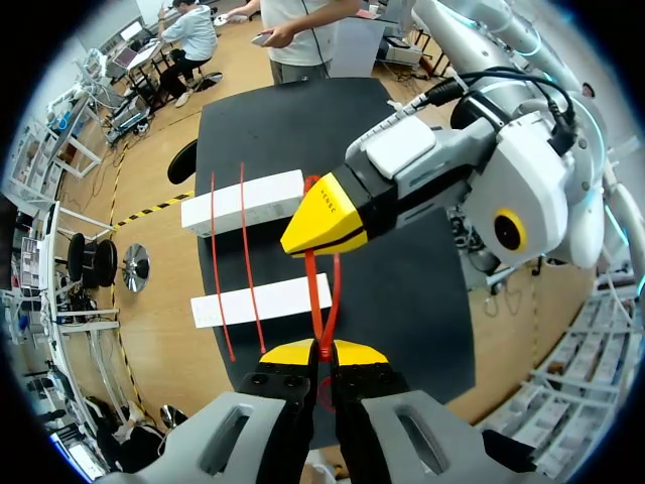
Between the spot at <244, 278> and the spot at <490, 256>, the greater distance from the camera belongs to the spot at <490, 256>.
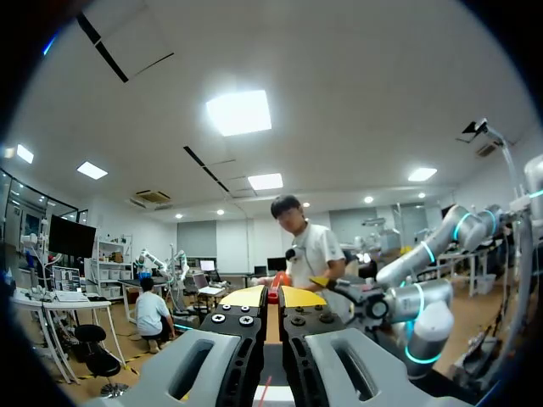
Between the spot at <318, 174> and the spot at <366, 78>, the greater distance from the camera belongs to the spot at <318, 174>.
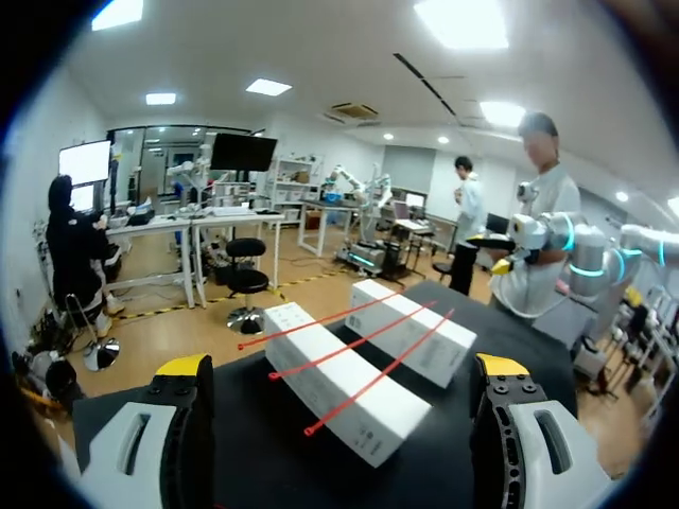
Between the spot at <448, 256> and the spot at <354, 155>, the greater distance from the camera belongs to the spot at <354, 155>.
